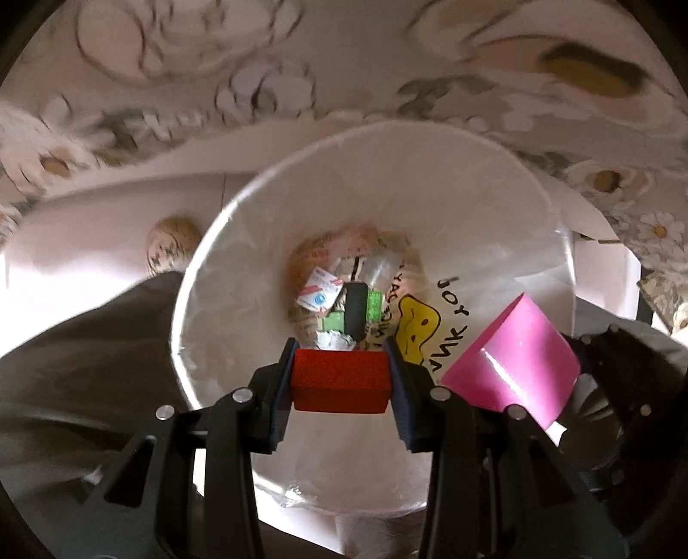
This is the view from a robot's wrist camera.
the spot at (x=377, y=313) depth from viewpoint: 14.0in
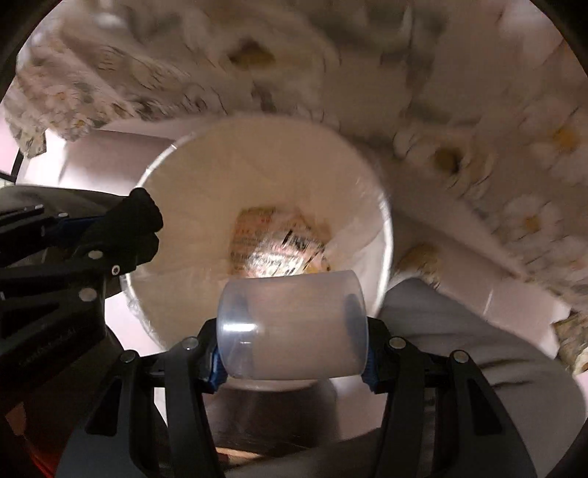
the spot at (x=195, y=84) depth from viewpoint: 4.6in
